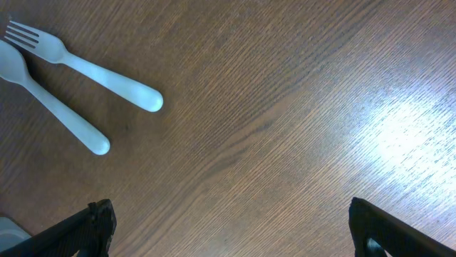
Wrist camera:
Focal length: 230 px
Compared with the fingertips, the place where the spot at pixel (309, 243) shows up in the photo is lower.
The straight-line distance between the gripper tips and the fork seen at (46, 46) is 24.5 cm.
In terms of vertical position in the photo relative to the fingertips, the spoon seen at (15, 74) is further up.
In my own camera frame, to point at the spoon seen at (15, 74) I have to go up.
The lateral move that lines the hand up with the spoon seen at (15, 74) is 21.2 cm left.
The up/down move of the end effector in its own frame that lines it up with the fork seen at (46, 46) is 5.0 cm up.
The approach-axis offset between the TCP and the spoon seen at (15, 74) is 15.7 cm.
